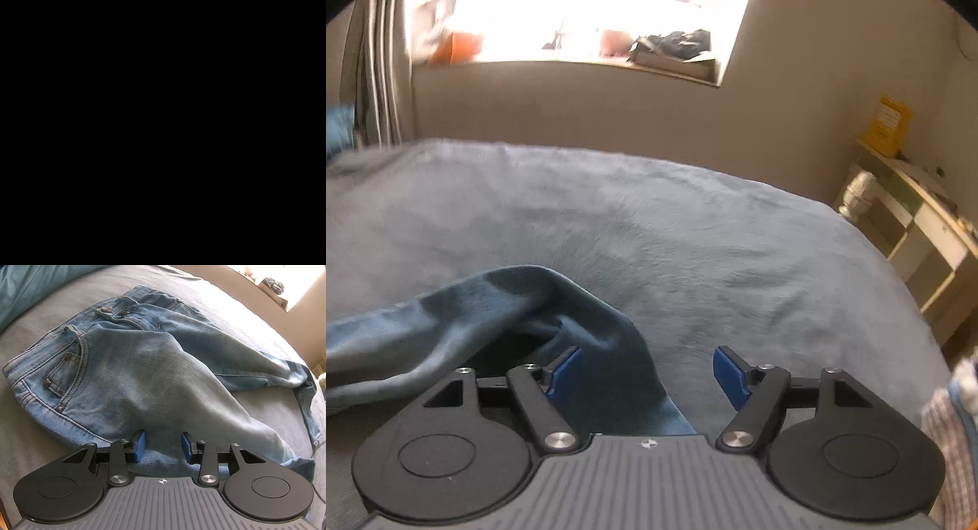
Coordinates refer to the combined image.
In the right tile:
closer: point (814, 287) or the bright windowsill at (564, 56) = point (814, 287)
point (626, 173) depth = 0.544 metres
more distant of point (777, 299) / point (847, 144) = point (847, 144)
camera depth of point (865, 320) = 0.384 metres
depth of point (814, 211) = 0.611 metres
